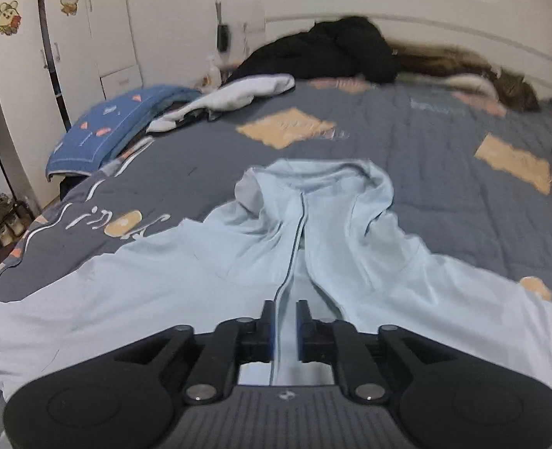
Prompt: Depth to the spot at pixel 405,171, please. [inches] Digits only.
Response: 17.4

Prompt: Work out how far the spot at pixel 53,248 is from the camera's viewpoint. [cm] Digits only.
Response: 36.4

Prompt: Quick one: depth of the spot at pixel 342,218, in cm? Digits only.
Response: 32.1

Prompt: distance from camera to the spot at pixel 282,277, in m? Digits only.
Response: 0.268

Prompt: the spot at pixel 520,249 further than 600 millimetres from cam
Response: No.

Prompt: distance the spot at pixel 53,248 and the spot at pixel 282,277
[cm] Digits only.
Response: 38.0

